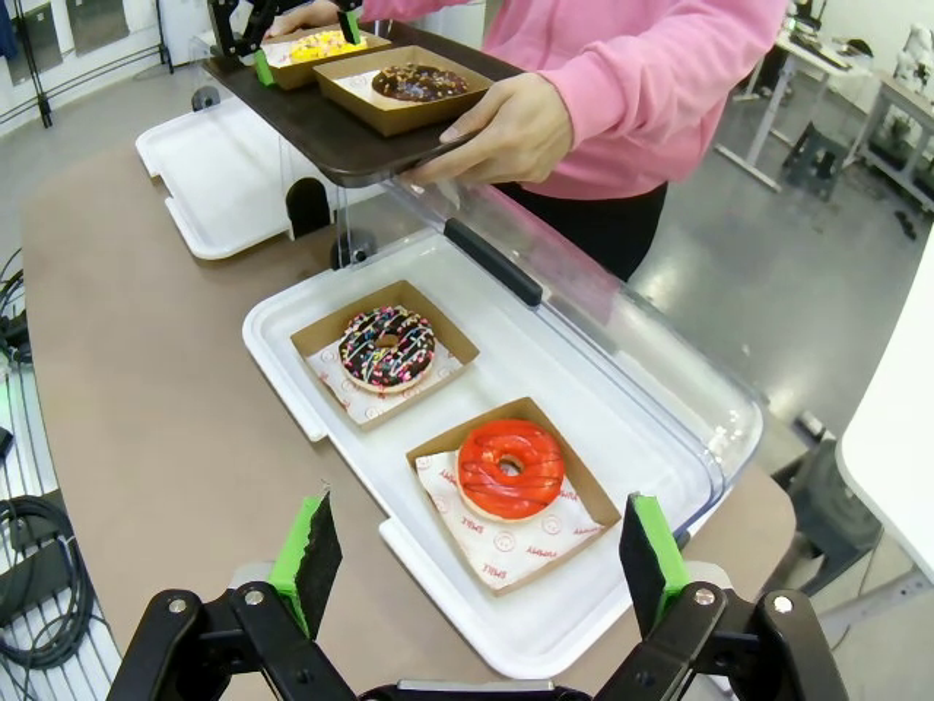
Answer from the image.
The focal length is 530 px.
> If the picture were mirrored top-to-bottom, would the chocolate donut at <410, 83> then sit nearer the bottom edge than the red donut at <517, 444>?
Yes.
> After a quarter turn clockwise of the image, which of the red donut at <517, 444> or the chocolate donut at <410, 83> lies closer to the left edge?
The red donut.
